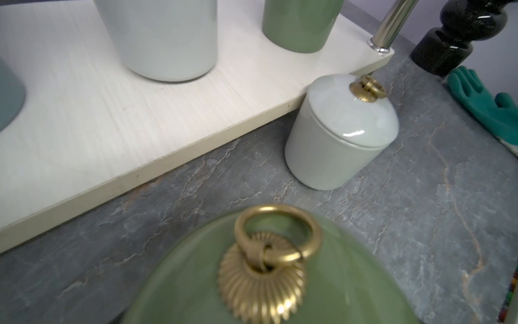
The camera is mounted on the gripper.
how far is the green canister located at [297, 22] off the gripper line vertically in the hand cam up by 120 millimetres
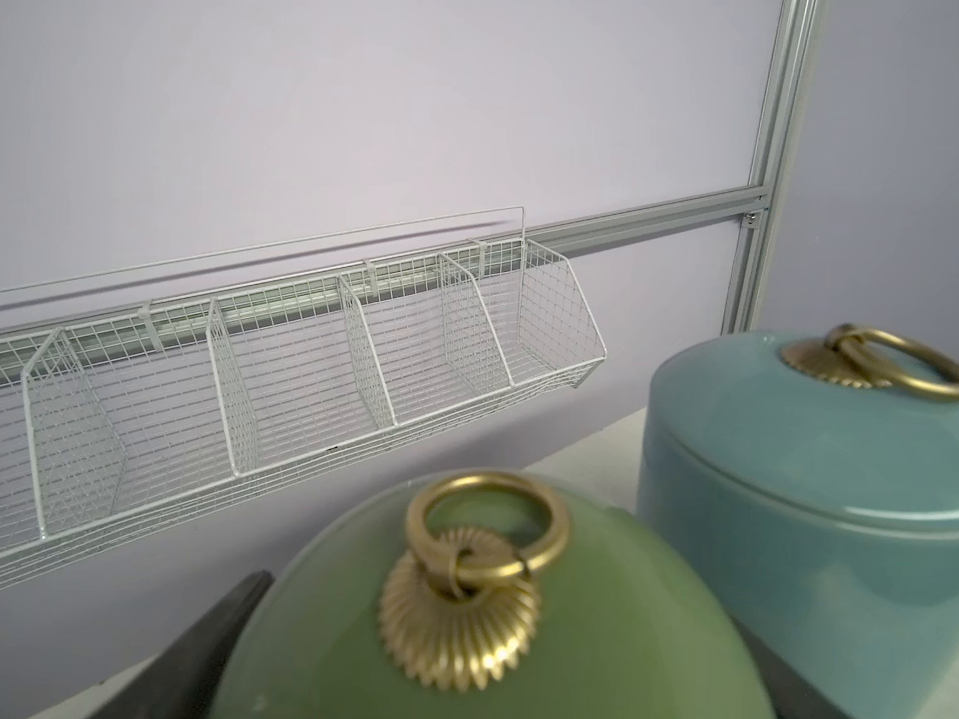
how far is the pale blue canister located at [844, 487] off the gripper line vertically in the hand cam up by 31 millimetres
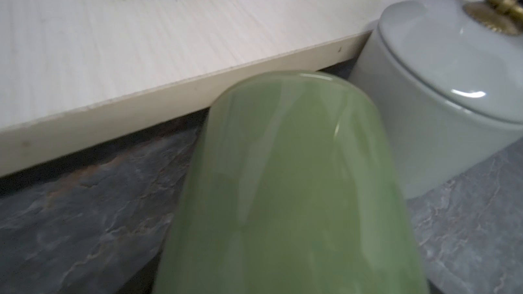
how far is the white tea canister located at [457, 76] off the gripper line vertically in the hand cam up by 70 millimetres
